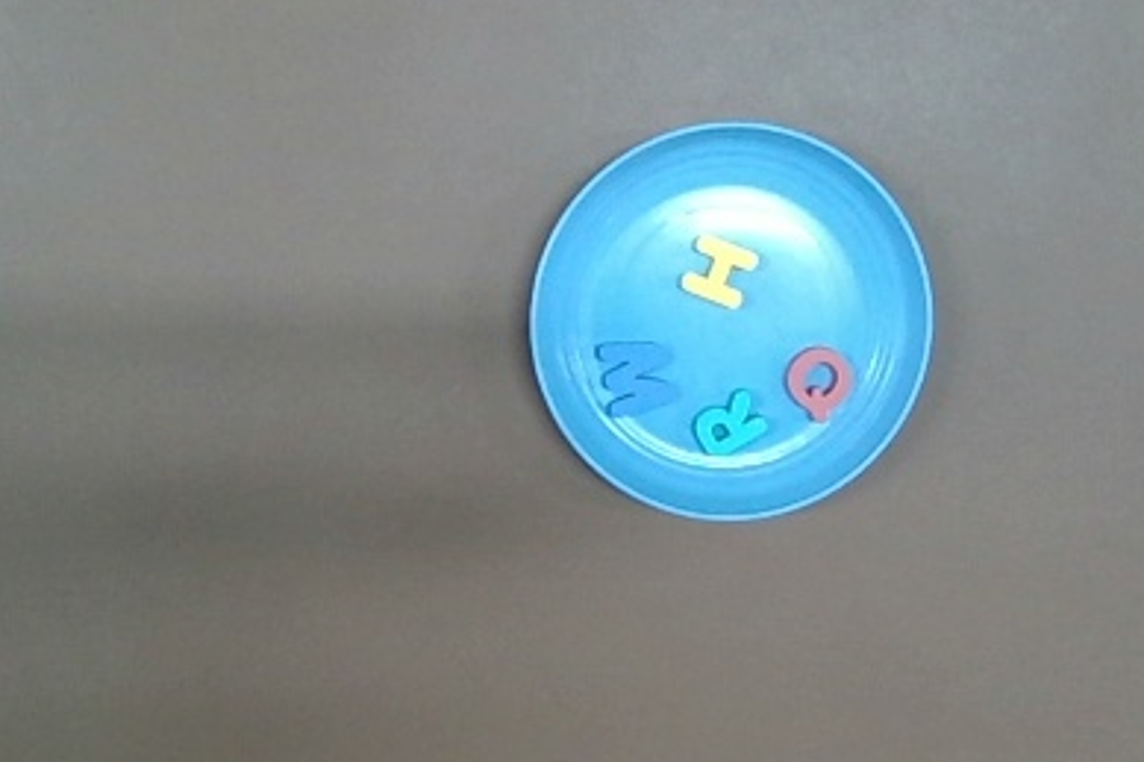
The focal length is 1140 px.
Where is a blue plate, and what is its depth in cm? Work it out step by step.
Position in the image: (730, 295)
Edge pixels: (530, 322), (930, 322)
Apparent span = 930 - 530 = 400 px
True span ≈ 19.7 cm
Distance from the camera = focal length * true span / apparent span = 1140 * 19.7 / 400 = 56.1 cm
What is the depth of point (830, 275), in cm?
57.2
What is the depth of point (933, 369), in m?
0.585
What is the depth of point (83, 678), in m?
0.611
